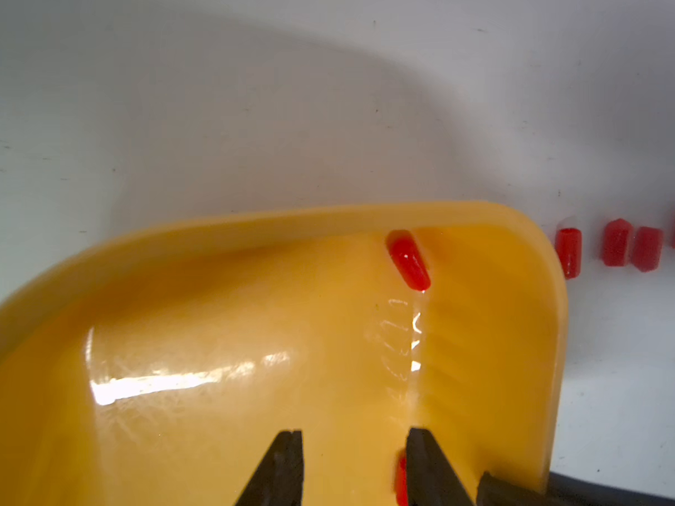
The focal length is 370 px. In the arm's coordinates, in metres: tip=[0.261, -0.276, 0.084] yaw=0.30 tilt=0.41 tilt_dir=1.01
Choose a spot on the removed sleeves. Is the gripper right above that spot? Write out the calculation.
Removed sleeves: at (646, 247)
Spot straight below the gripper: (308, 328)
Offset right in the image ≈ 0.188 m
Offset up in the image ≈ 0.020 m
Image right, in the arm's axes = (cos(yaw), sin(yaw)) = (cos(0.30), sin(0.30)) = (0.955, 0.296)
Image up, in the arm's axes = (-sin(yaw), cos(yaw)) = (-0.296, 0.955)
Move = offset right · image right + offset up · image up = 0.188 · (0.955, 0.296) + 0.020 · (-0.296, 0.955) = (0.174, 0.075) m
New position = tip + move = (0.261, -0.276) + (0.174, 0.075) = (0.435, -0.201) m
Distance to move = √(0.174² + 0.075²) = 0.189 m
Lined up (within 0.02 m)? 0.189 ≥ 0.02, so no
